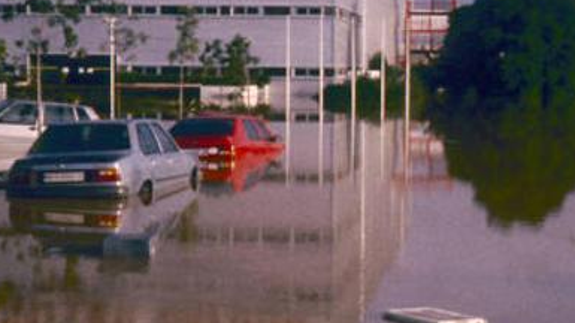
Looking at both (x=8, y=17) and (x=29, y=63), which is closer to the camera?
(x=8, y=17)

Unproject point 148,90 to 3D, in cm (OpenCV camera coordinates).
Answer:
(-754, -386, 6902)

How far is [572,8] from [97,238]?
60474 millimetres

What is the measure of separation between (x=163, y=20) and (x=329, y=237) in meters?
55.7

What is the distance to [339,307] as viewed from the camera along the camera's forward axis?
1104 cm

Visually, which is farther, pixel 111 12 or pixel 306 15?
pixel 306 15

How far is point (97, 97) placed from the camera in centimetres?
6453

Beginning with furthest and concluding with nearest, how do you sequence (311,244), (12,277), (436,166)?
(436,166)
(311,244)
(12,277)

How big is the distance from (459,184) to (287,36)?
142ft

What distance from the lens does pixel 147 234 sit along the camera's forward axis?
1455 centimetres

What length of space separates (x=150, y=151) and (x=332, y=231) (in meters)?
5.04

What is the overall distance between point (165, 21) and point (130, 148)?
51.2m

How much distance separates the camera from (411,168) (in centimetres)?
2760

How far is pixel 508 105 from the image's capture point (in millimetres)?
68182

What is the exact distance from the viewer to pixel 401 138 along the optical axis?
41.2 metres

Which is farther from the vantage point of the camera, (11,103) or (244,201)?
(11,103)

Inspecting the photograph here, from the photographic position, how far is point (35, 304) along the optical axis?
10.9 metres

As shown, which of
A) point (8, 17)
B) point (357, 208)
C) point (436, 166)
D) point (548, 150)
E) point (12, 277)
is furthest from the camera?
point (8, 17)

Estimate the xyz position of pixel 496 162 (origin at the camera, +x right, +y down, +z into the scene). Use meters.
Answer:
(4.83, 0.02, 29.10)

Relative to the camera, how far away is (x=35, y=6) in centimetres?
5118

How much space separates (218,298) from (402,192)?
35.9 feet

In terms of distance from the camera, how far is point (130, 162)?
19.6m

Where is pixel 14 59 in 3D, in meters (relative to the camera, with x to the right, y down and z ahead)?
(-13.53, -5.07, 63.18)
